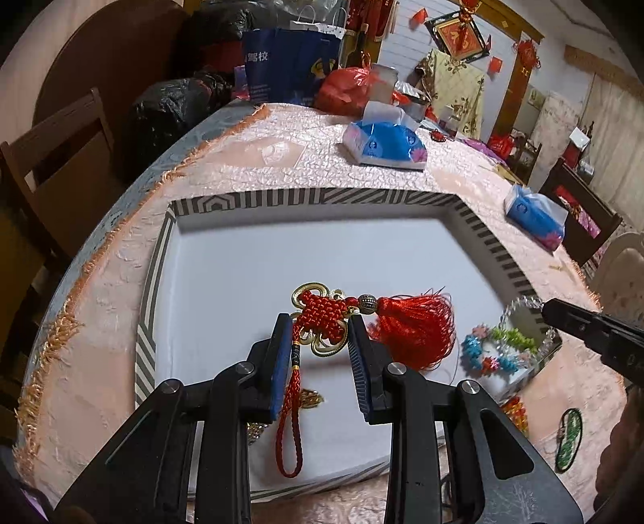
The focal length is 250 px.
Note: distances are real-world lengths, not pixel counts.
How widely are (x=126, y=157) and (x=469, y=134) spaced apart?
3.184 m

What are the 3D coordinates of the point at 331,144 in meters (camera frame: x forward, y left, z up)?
(0.415, -0.023, 0.216)

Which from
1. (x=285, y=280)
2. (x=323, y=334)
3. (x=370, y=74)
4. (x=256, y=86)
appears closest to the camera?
(x=323, y=334)

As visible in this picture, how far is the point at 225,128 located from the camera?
1.455 ft

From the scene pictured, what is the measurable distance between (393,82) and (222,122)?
42.6 cm

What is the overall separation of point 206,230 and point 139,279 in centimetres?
8.1

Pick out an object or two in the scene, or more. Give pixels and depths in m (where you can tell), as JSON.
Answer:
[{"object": "red Chinese-knot charm", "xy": [324, 319], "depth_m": 0.127}, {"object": "white tray", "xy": [250, 258], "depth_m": 0.207}, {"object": "green oval trinket", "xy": [568, 439]}, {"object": "colourful bead bracelet", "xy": [499, 351]}, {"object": "red tassel", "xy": [415, 331], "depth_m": 0.150}, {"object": "wooden chair", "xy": [52, 161]}]

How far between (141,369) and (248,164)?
0.301 meters

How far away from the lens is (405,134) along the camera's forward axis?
14.50 inches

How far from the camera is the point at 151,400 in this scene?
2.22 inches

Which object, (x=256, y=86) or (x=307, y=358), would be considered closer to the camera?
(x=307, y=358)

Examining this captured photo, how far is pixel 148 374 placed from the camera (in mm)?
108

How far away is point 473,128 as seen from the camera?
7.213 feet

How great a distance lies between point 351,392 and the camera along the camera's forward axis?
0.144 metres

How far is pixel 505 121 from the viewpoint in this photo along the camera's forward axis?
216.4 cm

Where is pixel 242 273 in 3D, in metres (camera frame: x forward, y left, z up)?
(0.196, 0.062, -0.007)

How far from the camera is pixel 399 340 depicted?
0.150 meters

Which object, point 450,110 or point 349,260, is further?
point 450,110
